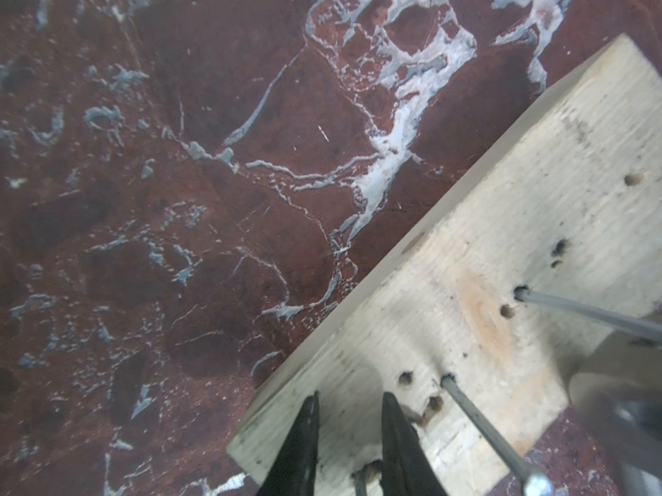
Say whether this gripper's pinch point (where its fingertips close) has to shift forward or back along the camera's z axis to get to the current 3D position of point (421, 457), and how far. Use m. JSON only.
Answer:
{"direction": "back", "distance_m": 0.029}

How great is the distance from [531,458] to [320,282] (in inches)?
5.46

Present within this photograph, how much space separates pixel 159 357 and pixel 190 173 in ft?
0.274

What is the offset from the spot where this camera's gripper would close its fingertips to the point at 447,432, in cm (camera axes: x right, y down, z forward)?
(3.5, 1.2, 0.3)

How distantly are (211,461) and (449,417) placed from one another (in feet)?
0.382

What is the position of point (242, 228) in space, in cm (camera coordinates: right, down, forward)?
(-4.2, -0.9, 13.7)

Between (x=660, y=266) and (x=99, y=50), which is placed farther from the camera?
(x=99, y=50)

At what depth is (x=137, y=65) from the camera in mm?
137

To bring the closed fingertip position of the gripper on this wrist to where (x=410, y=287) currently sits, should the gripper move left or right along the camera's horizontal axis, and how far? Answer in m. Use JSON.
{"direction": "right", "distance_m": 0.022}

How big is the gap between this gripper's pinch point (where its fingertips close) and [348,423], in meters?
0.009

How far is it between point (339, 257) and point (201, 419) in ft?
0.327

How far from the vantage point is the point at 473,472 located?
9.8 centimetres

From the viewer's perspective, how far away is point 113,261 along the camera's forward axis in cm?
13.9

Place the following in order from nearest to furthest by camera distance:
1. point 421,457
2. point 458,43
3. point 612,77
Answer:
point 421,457 → point 612,77 → point 458,43

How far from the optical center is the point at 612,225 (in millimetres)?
95

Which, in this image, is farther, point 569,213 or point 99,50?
point 99,50

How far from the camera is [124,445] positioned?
5.55 inches

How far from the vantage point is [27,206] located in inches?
5.48

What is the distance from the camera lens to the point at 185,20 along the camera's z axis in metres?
0.136

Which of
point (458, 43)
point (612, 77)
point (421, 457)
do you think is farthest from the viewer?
point (458, 43)

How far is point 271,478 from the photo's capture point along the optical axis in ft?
0.206

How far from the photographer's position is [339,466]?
99mm

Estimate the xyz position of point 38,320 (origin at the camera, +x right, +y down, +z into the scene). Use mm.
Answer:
(-137, 32, 140)

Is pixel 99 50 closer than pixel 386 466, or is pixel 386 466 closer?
pixel 386 466

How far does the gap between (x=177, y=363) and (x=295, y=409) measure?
0.073m

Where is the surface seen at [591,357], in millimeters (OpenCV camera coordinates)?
(88, 35, 88)

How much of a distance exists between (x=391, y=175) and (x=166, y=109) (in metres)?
0.111
